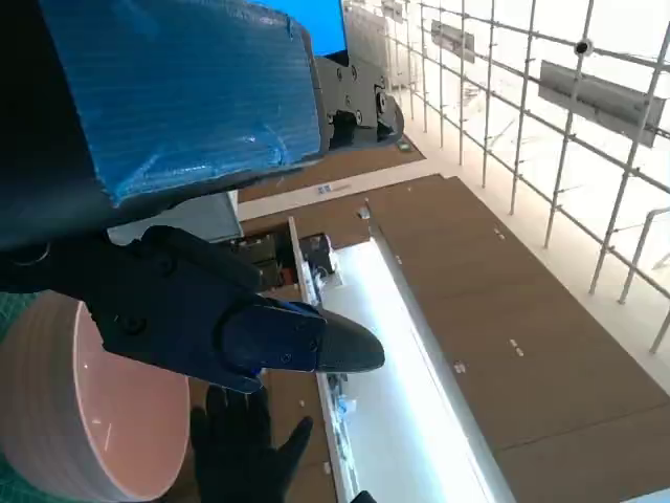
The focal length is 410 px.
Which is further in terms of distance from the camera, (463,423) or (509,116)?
(509,116)

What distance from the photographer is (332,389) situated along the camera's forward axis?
2260mm

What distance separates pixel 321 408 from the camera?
2110mm

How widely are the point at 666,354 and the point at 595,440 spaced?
0.830 metres

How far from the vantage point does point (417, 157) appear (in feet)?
13.565

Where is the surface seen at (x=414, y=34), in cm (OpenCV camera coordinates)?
(88.0, -241.0, 446.6)

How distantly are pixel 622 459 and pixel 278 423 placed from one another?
4.955ft

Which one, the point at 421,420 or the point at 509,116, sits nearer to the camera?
the point at 421,420

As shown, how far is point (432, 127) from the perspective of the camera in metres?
4.469

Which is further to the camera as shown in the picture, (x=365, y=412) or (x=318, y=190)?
(x=318, y=190)

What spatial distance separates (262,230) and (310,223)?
43.9 cm

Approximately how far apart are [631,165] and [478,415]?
1.722 m

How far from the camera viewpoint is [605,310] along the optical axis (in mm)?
2418

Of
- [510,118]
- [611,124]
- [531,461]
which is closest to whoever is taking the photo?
[531,461]

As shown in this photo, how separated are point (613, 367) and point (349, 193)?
2.491 m

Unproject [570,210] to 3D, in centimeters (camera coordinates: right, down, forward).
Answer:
(168.7, -31.4, 290.9)

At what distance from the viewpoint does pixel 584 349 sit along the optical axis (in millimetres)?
2079

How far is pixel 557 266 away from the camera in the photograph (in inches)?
107.97

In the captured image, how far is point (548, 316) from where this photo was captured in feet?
7.460

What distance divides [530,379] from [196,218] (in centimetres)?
176.3

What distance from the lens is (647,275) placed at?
2.438 metres

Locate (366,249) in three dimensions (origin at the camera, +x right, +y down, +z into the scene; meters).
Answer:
(0.258, -0.033, 3.196)

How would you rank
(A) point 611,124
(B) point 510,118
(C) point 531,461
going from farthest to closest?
(B) point 510,118 > (A) point 611,124 > (C) point 531,461
